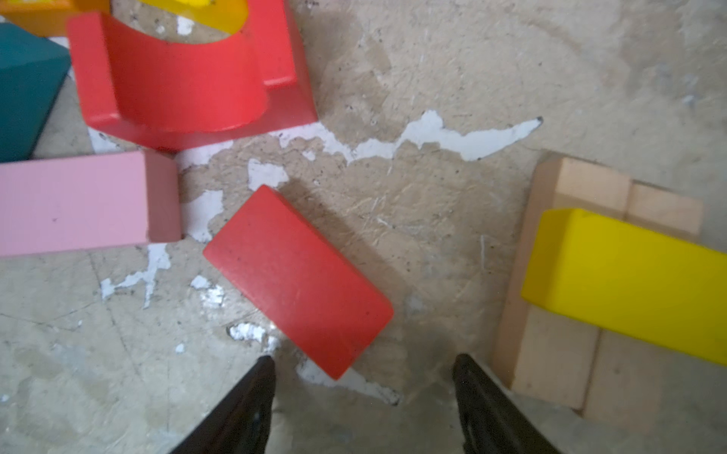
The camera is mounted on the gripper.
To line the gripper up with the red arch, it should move 59mm left and 85mm up.
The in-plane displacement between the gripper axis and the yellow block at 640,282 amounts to 76mm right and 44mm up.
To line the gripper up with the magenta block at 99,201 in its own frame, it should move 85mm left and 56mm up.
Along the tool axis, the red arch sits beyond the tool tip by 29mm.
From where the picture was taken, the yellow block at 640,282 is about 69mm away.
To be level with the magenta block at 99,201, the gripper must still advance 18mm.
